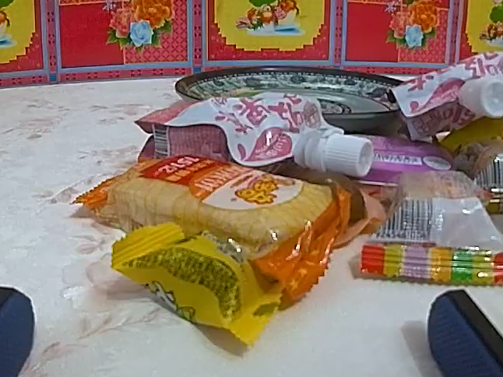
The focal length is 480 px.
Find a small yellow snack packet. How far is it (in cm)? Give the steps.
Position in the image: (202, 277)
Edge pixels: (136, 229), (267, 321)
Span in pixels = sqrt((267 - 136)^2 + (321 - 229)^2) = 160 px
Physical span ≈ 4.2 cm
Distance from the camera = focal length * physical span / span in pixels = 480 * 4.2 / 160 = 12.6 cm
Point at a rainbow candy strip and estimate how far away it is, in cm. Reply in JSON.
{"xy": [462, 266], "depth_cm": 13.2}
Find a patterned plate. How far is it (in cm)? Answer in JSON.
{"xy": [358, 94], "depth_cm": 36.8}
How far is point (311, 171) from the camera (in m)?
0.180
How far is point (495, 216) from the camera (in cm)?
17.5
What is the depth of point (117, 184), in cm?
16.5
